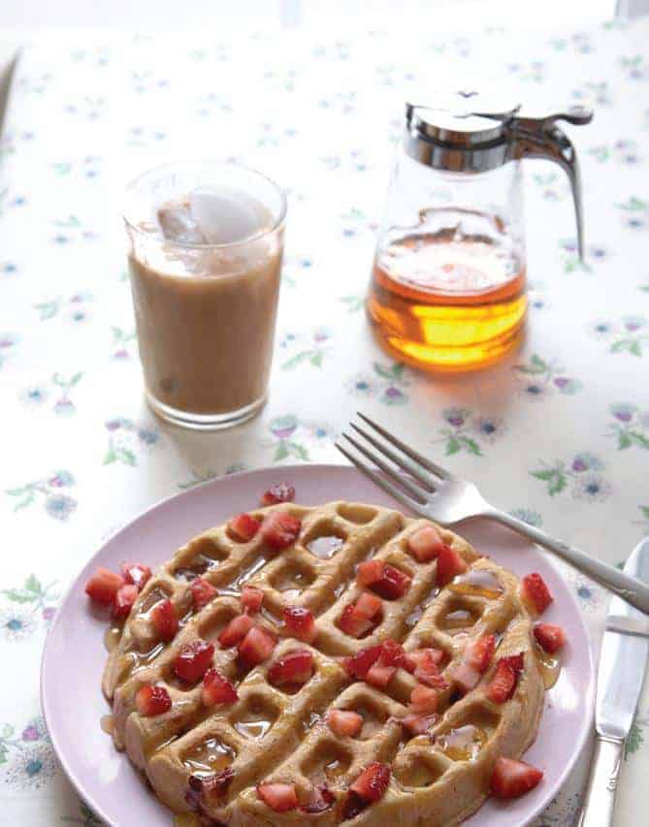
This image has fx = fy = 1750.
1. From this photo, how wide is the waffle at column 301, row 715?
around 0.176 m
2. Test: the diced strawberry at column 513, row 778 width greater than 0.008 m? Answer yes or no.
yes
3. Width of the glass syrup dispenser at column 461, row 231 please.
around 0.101 m
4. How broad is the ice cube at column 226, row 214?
around 0.036 m
